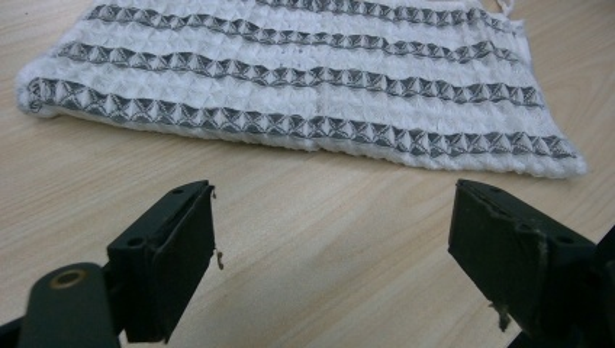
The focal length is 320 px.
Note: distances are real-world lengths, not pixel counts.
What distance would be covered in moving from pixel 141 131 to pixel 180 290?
9.9 centimetres

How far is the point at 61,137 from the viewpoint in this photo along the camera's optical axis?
139 mm

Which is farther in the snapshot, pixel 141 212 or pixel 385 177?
pixel 385 177

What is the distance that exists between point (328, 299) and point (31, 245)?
111 millimetres

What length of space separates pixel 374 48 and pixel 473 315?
14.6 centimetres

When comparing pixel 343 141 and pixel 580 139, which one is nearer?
pixel 343 141

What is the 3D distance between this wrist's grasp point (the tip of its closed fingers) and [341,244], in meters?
0.026

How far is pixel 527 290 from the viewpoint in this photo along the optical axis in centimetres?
6.5

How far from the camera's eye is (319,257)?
0.125 meters

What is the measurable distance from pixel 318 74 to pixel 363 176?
0.206 ft

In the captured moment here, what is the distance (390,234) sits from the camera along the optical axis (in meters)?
0.133

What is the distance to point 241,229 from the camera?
12.7 centimetres

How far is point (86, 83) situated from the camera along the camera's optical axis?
0.489ft

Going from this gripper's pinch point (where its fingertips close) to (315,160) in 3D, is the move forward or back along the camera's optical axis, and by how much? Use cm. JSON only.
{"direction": "forward", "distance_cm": 3.5}

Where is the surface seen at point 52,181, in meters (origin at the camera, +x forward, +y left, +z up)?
(0.128, 0.104, -0.003)

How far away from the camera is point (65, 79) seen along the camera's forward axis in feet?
0.485

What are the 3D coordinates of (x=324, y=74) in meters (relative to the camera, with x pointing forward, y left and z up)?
(0.170, -0.009, 0.054)

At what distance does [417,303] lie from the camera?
0.393 feet

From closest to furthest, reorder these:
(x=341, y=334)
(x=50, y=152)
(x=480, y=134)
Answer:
(x=341, y=334), (x=50, y=152), (x=480, y=134)

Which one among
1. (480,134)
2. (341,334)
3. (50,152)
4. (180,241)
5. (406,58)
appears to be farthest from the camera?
(406,58)

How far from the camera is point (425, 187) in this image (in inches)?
5.80

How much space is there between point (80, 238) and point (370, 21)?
19.5 centimetres

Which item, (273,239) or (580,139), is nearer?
(273,239)

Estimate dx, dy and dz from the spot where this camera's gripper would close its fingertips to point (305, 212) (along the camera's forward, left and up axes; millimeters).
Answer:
(20, 11, -9)

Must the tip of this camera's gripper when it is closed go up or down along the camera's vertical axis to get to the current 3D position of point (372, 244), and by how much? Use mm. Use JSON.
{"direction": "down", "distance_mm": 22}

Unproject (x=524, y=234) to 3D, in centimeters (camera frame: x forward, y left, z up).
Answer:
(6.5, -4.5, -1.3)

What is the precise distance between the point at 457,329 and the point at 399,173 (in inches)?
2.69
